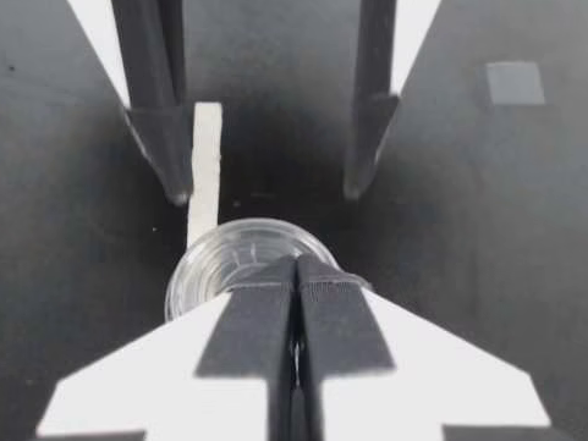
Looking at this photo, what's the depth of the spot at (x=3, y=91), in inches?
About 10.2in
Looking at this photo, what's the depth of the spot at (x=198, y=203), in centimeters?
About 24.0cm
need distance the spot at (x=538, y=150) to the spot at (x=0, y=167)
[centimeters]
About 17.2cm
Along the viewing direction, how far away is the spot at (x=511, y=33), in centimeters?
About 27.8cm
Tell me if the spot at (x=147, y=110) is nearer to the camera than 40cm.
Yes
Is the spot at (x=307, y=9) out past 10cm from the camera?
Yes
